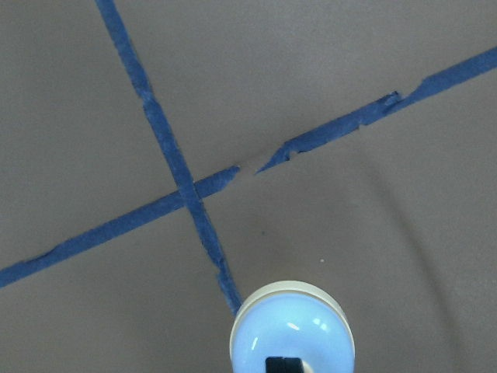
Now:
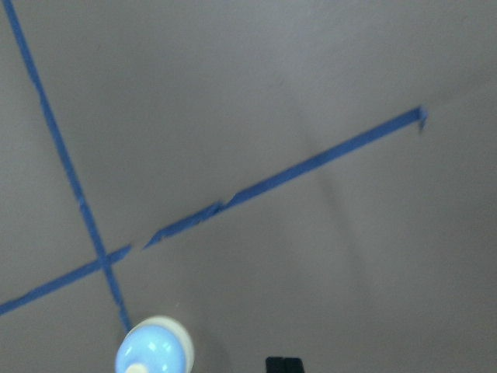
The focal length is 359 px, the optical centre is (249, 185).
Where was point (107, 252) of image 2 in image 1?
[195, 179]
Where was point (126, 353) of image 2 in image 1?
[253, 344]
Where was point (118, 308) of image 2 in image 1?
[213, 269]
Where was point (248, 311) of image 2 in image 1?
[439, 271]
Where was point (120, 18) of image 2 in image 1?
out of view
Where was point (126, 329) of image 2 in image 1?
[227, 302]
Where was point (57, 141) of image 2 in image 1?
out of view
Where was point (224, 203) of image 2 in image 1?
[400, 96]
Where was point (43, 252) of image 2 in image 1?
[81, 181]
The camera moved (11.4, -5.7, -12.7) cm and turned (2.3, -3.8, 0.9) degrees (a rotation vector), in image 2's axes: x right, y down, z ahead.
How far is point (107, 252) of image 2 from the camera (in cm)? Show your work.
Match in image 1: (195, 179)
Lens distortion: small
Corrected for the turn = (195, 179) rotated by (-2.3, 3.8, -0.9) degrees = (219, 194)
Disparity in x = 219 - 107 = 112 px
Pixels from centre = 219 - 249 = -30 px
Depth = (focal length · move right - pixels from centre · move ahead) / disparity = (359 · 11.4 - (-30) · (-12.7)) / 112 = (4092.6 - 381) / 112 = 3711.6 / 112 = 33.1 cm
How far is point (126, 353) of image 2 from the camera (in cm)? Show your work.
Match in image 1: (253, 344)
Lens distortion: small
Corrected for the turn = (253, 344) rotated by (-2.3, 3.8, -0.9) degrees = (280, 362)
Disparity in x = 280 - 126 = 154 px
Pixels from centre = 280 - 249 = 31 px
Depth = (focal length · move right - pixels from centre · move ahead) / disparity = (359 · 11.4 - 31 · (-12.7)) / 154 = (4092.6 - (-393.7)) / 154 = 4486.3 / 154 = 29.1 cm
